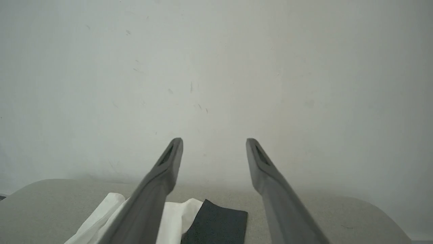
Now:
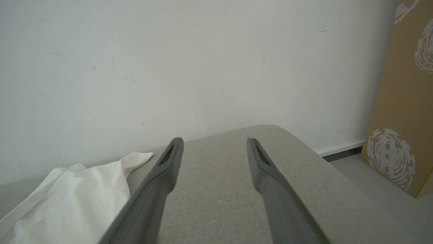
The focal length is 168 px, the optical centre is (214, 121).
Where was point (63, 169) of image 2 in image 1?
[120, 198]
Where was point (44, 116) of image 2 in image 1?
[113, 126]
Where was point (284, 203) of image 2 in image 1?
on the gripper
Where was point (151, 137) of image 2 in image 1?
[209, 171]
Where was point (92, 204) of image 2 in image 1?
out of view
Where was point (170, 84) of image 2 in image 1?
[247, 122]
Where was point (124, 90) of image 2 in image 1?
[194, 119]
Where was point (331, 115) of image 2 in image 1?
out of view
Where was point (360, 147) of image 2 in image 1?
out of view
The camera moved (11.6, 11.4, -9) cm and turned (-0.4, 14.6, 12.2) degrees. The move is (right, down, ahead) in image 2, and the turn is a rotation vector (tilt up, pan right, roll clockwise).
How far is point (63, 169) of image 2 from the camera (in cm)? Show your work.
Match in image 1: (120, 198)
Lens distortion: small
Corrected for the turn = (120, 198) rotated by (0.4, -14.6, -12.2) degrees = (78, 238)
Disparity in y = 238 - 169 = 69 px
Pixels from centre = 238 - 121 = 117 px
Depth = (focal length * move down - pixels from centre * move ahead) / disparity = (168 * 11.4 - 117 * (-9)) / 69 = (1915.2 - (-1053)) / 69 = 2968.2 / 69 = 43.0 cm
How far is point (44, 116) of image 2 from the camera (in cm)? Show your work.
Match in image 1: (113, 126)
Lens distortion: too large to triangulate
Depth ~ 53.8 cm
